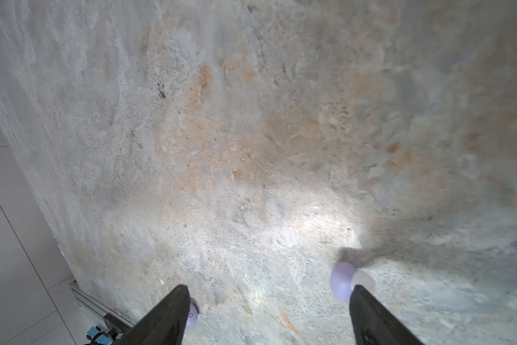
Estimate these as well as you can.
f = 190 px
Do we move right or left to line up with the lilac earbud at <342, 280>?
right
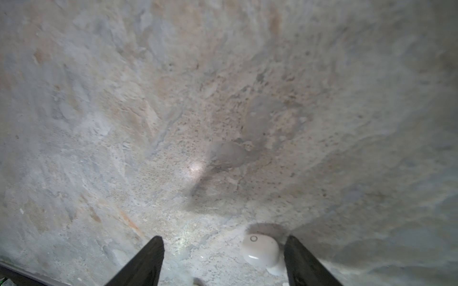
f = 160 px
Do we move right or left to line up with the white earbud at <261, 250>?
right
